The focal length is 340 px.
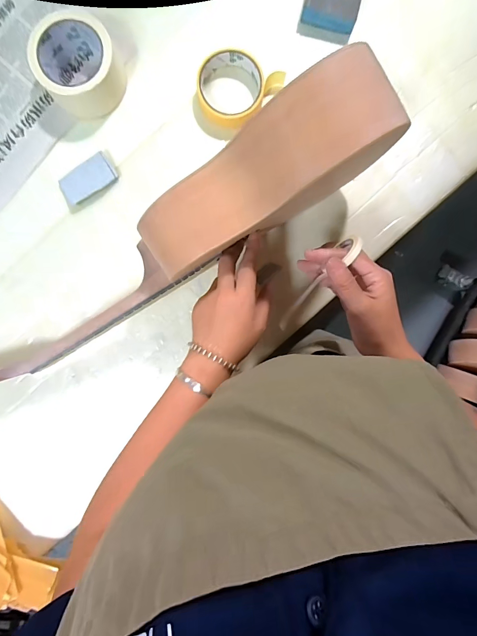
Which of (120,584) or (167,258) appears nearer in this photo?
(120,584)

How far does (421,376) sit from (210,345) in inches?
7.85

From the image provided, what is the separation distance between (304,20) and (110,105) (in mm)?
278

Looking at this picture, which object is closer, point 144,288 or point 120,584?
point 120,584

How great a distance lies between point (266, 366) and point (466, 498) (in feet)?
0.57

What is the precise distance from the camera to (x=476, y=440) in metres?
0.17

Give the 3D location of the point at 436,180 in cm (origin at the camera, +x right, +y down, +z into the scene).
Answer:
(26.9, -18.7, 45.8)

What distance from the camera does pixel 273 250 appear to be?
463mm

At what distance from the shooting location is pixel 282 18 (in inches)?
17.75

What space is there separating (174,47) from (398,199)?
1.194 ft

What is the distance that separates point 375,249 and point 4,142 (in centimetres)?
51.7

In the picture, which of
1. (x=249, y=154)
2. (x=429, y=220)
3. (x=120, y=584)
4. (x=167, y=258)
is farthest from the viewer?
(x=429, y=220)

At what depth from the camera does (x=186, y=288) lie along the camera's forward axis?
460mm

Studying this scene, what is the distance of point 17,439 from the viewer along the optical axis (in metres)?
0.47

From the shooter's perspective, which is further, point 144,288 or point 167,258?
point 144,288

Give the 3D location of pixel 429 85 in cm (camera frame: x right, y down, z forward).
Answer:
(26.0, -31.7, 46.0)

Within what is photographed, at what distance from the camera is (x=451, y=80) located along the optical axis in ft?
1.50

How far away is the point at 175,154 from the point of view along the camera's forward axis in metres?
0.46

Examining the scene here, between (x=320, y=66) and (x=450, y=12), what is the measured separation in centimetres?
39.3

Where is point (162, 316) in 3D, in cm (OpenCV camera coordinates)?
(-10.3, -0.1, 45.9)

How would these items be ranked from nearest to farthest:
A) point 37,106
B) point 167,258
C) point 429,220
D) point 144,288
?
point 167,258, point 144,288, point 37,106, point 429,220

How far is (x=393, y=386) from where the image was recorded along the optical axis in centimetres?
20.7

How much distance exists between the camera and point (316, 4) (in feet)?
1.40
